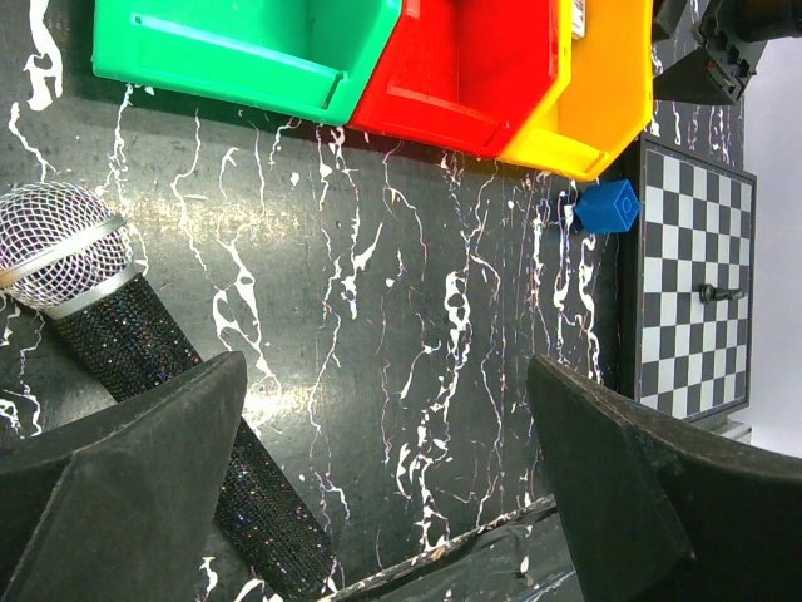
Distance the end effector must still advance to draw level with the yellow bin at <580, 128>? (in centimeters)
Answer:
29.4 centimeters
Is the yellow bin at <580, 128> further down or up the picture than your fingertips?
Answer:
up
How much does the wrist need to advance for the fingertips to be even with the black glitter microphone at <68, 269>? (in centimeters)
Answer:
4.2 centimeters
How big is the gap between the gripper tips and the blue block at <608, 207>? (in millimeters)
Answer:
343 millimeters
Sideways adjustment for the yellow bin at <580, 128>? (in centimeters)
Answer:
15.9 centimeters to the right
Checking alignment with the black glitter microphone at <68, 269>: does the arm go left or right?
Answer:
left
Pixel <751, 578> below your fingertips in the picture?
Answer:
yes
